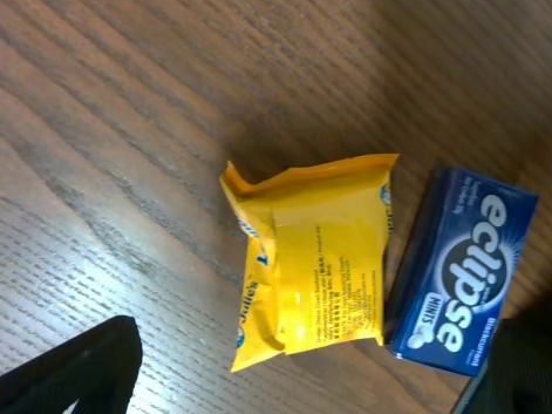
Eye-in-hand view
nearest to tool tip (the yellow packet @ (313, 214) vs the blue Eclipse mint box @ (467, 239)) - the yellow packet
